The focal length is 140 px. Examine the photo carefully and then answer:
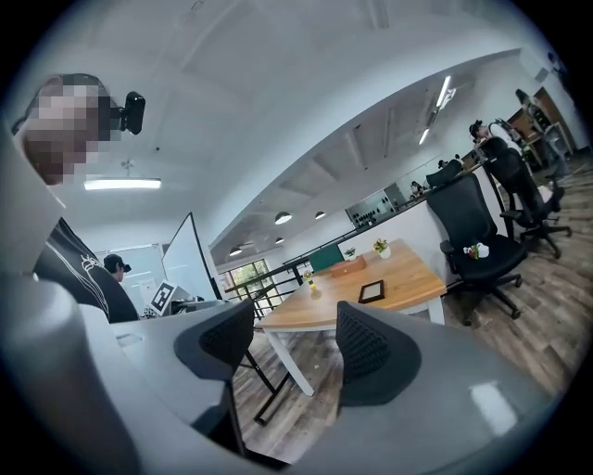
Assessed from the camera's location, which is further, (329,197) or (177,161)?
(329,197)

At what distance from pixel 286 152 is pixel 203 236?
2854 millimetres

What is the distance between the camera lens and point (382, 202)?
5.995 meters

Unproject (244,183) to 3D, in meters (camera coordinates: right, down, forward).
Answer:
(-0.912, -0.925, 2.338)

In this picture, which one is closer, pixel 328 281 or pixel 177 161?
pixel 328 281

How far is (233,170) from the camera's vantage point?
248.0 centimetres

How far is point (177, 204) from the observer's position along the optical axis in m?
2.948

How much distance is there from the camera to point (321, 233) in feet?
22.705

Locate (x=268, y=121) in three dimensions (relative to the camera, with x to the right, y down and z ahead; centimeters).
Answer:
(-45.0, -189.7, 193.6)

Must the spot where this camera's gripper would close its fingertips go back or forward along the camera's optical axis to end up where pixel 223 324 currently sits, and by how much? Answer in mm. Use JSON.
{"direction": "back", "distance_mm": 49}

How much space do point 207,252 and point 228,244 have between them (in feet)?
9.475

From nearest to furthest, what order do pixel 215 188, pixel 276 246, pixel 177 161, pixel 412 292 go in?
pixel 412 292, pixel 177 161, pixel 215 188, pixel 276 246

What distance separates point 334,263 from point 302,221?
572.1cm

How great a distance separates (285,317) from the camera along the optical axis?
0.757 m

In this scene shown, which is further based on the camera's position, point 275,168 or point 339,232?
point 339,232

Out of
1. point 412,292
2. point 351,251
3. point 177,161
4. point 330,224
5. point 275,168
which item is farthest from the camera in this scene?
point 330,224

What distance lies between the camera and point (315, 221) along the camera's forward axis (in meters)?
7.218

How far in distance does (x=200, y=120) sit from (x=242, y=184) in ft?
4.650

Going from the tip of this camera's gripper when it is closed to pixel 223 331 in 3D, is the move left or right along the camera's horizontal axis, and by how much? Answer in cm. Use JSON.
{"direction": "left", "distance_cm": 2.8}

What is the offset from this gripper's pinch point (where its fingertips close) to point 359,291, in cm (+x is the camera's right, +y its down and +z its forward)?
(33.3, 23.3, 53.7)

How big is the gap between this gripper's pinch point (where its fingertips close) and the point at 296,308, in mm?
840

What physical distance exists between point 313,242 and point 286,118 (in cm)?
578.3

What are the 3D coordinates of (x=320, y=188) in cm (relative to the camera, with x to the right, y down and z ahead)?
(107.5, -200.7, 585.8)

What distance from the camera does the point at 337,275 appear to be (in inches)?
41.43

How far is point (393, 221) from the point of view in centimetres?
116.8

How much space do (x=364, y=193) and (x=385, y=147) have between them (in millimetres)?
2184

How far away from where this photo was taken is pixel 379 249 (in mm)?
874
